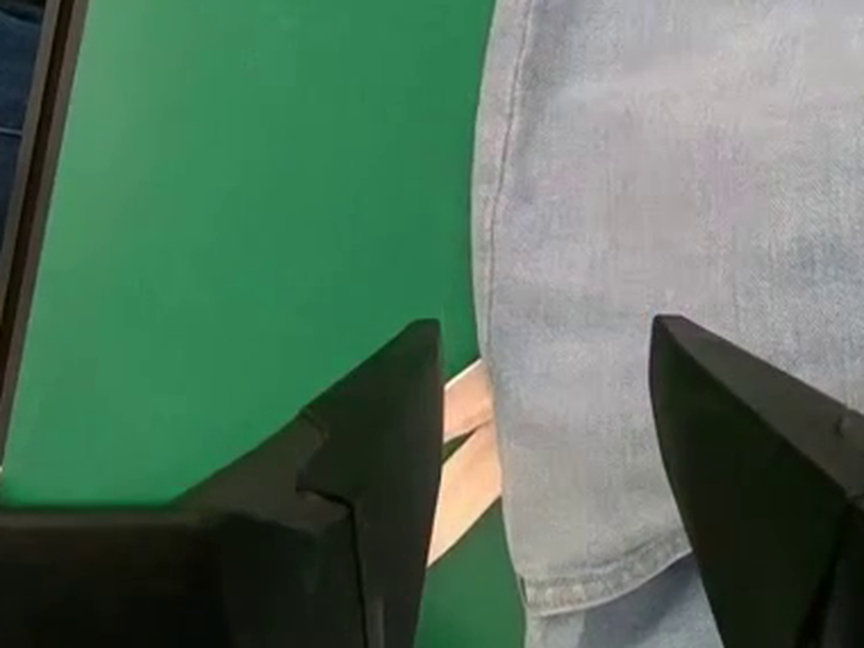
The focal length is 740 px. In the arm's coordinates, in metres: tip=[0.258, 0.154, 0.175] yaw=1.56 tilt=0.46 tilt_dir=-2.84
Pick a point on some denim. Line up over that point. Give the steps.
Denim: at (844, 112)
Spot straight below the gripper: (572, 329)
Offset right in the picture ≈ 0.100 m
Offset up in the picture ≈ 0.080 m
Picture right, in the arm's axes = (cos(yaw), sin(yaw)) = (cos(1.56), sin(1.56)) = (0.011, 1.000)
Picture up, in the arm's axes = (-sin(yaw), cos(yaw)) = (-1.000, 0.011)
Move = offset right · picture right + offset up · picture up = 0.100 · (0.011, 1.000) + 0.080 · (-1.000, 0.011) = (-0.079, 0.101) m
Target = tip + move = (0.258, 0.154) + (-0.079, 0.101) = (0.179, 0.255) m
Distance to move = √((-0.079)² + 0.101²) = 0.128 m
Lined up before the move (within 0.02 m)? 0.128 ≥ 0.02, so no
